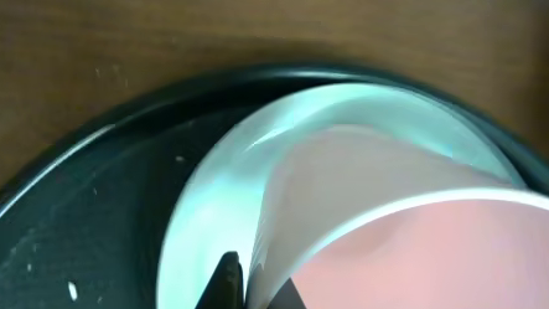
In this picture, how far from the camera is the spot at [439, 52]? Roughly is fine.
25 cm

i need the depth for the spot at [140, 122]
Roughly is fine.
18 cm

Nearer to camera: the spot at [475, 139], or the spot at [351, 304]?
The spot at [351, 304]

Is the spot at [141, 3] further away from the camera than the spot at [72, 289]?
Yes

Could you estimate how far the spot at [267, 93] is from the camera? Roughly is fine.
20 cm

